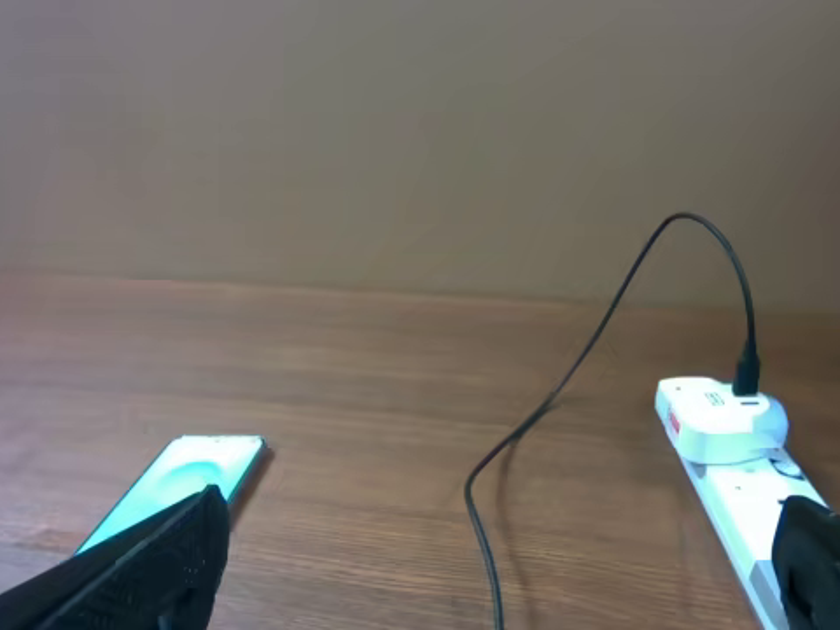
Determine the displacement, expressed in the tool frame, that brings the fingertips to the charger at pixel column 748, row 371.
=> right by 0.155 metres, down by 0.112 metres, forward by 0.242 metres
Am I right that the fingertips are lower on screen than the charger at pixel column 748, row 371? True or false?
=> true
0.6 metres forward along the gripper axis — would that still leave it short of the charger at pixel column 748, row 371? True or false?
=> false
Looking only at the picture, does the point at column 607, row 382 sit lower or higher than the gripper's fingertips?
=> higher
